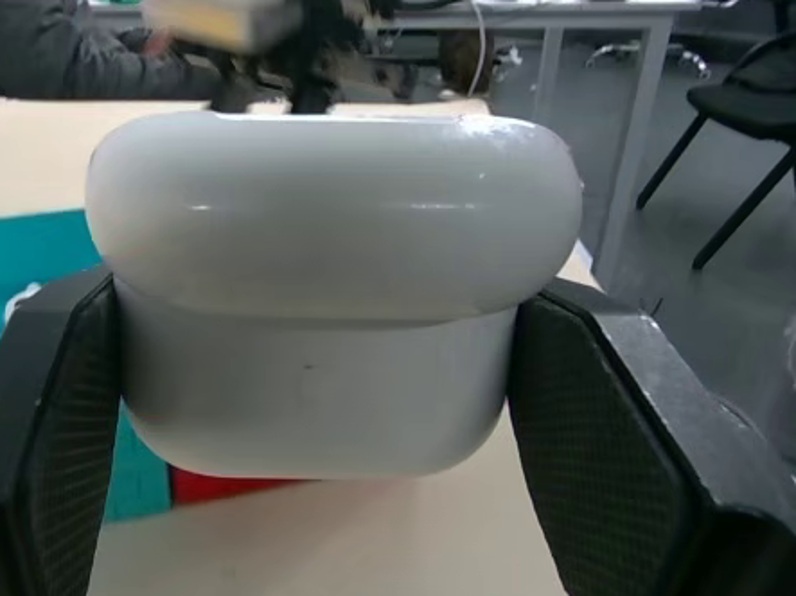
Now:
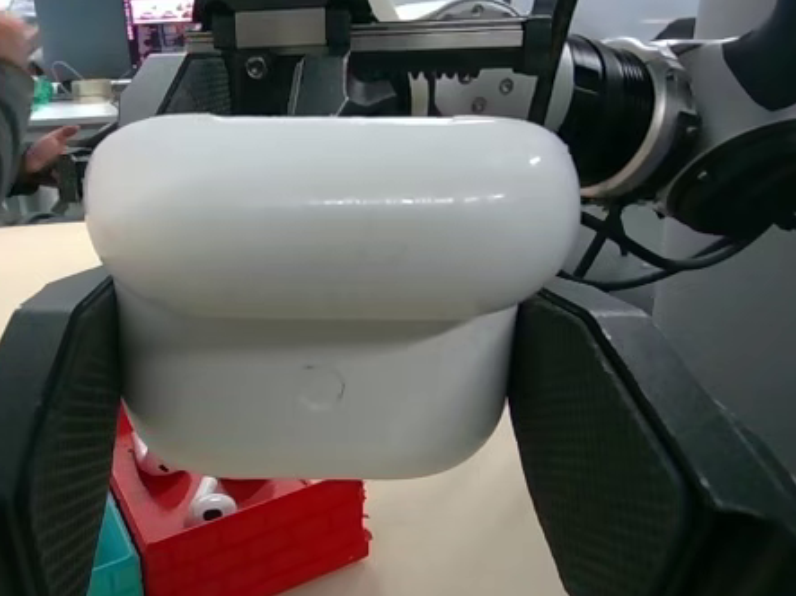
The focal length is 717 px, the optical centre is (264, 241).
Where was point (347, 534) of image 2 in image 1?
hidden
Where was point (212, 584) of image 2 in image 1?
hidden
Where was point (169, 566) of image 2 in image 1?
hidden
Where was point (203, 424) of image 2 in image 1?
moved
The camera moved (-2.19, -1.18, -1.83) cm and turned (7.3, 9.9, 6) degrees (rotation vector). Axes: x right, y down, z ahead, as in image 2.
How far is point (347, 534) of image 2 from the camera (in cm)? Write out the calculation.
Same point in image 1: hidden, so can't triangulate
Depth by eye ≈ 26.6 cm
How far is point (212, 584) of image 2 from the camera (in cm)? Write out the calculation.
Same point in image 1: hidden, so can't triangulate
Depth by eye ≈ 24.2 cm
